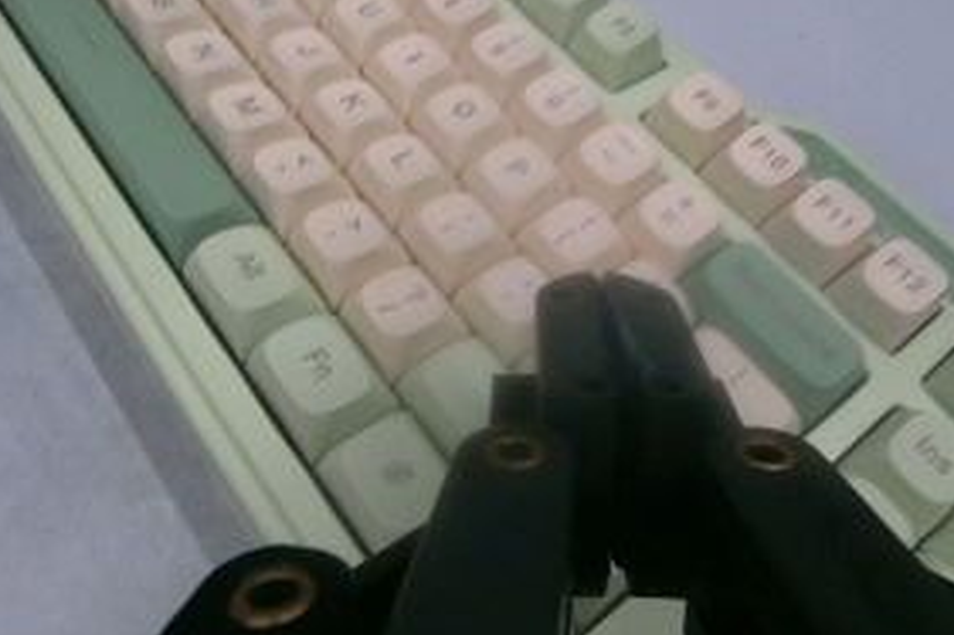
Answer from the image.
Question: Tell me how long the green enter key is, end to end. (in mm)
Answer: Estimated 36 millimetres.

